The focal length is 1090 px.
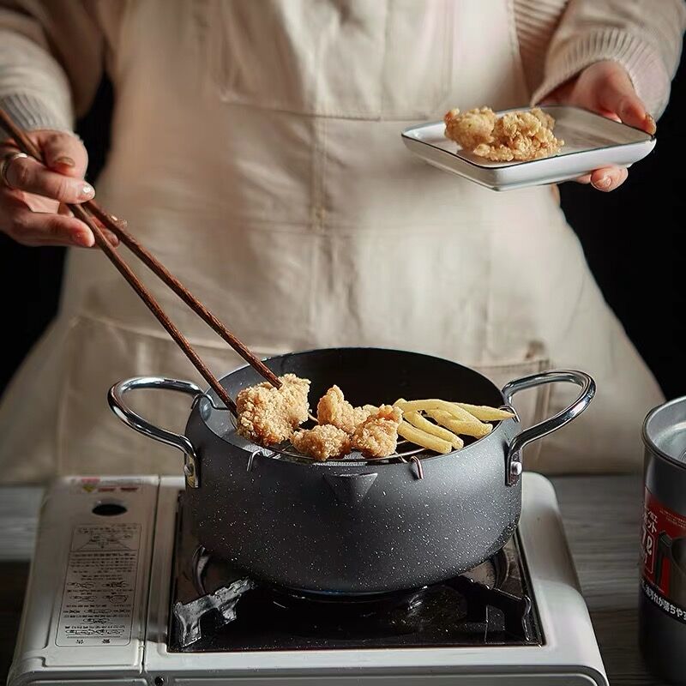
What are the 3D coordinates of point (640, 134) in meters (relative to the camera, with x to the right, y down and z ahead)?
(0.33, -0.23, 1.21)

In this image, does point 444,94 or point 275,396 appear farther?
point 444,94

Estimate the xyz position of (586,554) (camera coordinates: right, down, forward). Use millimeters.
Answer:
(258, 223, 1148)

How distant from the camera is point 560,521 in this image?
3.54 feet

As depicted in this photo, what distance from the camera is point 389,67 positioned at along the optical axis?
147cm

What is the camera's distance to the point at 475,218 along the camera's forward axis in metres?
1.56

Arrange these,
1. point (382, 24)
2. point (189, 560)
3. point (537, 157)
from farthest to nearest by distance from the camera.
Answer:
1. point (382, 24)
2. point (537, 157)
3. point (189, 560)

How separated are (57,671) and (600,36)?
1.07 metres

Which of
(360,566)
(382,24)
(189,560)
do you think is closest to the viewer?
(360,566)

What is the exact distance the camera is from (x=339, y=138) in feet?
4.87

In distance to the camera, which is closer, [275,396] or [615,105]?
[275,396]

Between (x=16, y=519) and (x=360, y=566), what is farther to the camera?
(x=16, y=519)

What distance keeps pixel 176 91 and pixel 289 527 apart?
855 millimetres

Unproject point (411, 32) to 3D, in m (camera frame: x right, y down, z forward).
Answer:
(0.09, -0.42, 1.46)

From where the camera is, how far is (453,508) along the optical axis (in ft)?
2.80

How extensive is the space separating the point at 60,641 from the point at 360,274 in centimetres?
79

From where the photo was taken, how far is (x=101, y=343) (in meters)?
1.63

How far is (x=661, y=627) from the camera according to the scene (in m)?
0.93

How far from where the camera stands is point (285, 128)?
4.87 feet

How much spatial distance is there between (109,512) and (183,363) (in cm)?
53

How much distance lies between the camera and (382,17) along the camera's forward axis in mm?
1453

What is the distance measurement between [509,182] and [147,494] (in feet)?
1.61

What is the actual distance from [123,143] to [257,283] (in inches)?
11.6
